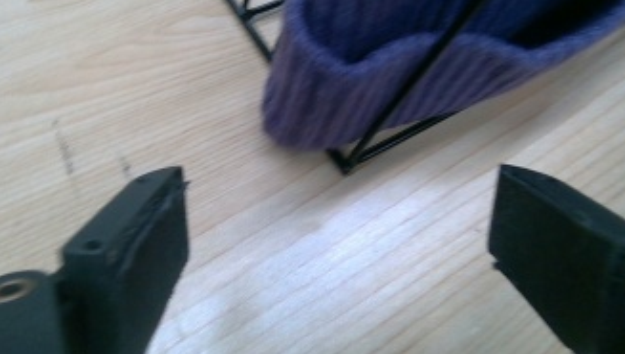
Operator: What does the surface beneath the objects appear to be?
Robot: A light wood-grain surface
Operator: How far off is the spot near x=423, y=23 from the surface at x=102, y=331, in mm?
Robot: I get 118 millimetres.
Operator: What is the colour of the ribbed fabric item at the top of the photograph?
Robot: The ribbed fabric item is purple.
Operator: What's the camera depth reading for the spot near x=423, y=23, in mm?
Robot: It's 129 millimetres away.
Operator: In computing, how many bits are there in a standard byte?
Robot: Eight bits
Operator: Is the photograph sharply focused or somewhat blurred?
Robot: Somewhat blurred
